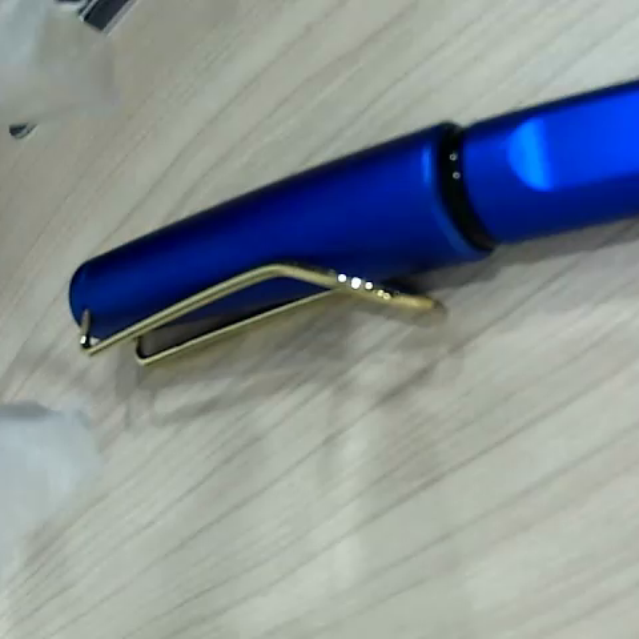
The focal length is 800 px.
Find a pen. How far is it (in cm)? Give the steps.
Position in the image: (437, 196)
Opposite edges: (425, 129), (469, 260)
Size in pixels = sqrt((469 - 425)**2 + (260 - 129)**2) = 138 px
True size ~ 1.3 cm
Depth = focal length * true size / size in pixels = 800 * 1.3 / 138 = 7.5 cm
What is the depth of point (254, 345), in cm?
9.1
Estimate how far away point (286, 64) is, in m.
0.101
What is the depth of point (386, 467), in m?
0.076
